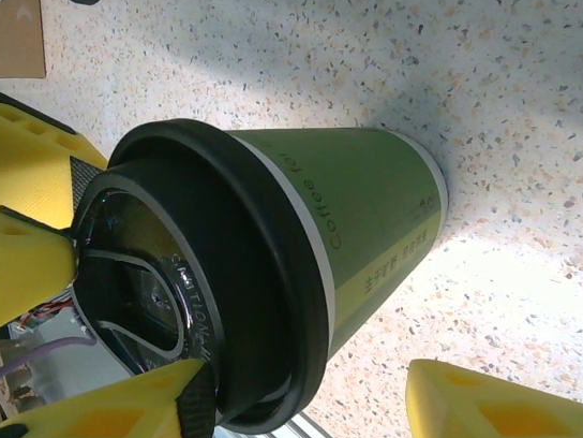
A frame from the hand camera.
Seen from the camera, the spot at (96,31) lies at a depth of 32 cm.
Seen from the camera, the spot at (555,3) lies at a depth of 13 cm.
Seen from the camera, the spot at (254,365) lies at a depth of 9 cm.
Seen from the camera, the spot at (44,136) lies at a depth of 16 cm.
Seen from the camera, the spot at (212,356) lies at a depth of 9 cm.
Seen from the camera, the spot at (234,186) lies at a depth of 9 cm.
